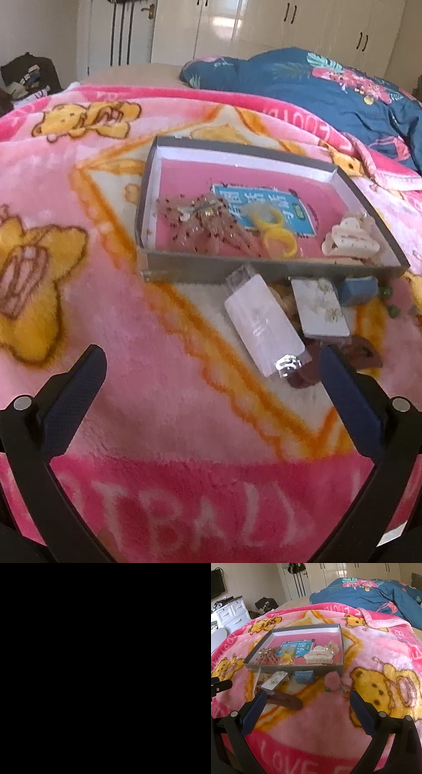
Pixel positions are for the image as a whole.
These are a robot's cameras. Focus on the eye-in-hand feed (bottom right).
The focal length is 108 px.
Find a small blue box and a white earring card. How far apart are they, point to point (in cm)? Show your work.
Small blue box: pixel (305, 677), depth ≈ 23.5 cm
White earring card: pixel (275, 681), depth ≈ 23.2 cm
Offset across the image ≈ 6.8 cm
Depth offset = 23.5 - 23.2 = 0.3 cm
Straight-line distance = sqrt(offset across the image^2 + depth offset^2) = sqrt(6.8^2 + 0.3^2) = 6.8 cm
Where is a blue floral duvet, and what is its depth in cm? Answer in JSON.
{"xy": [370, 594], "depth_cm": 42.1}
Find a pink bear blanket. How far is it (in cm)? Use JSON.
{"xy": [387, 687], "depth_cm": 18.6}
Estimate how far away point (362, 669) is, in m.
0.246
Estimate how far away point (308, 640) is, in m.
0.391
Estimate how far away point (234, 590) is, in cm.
126.7
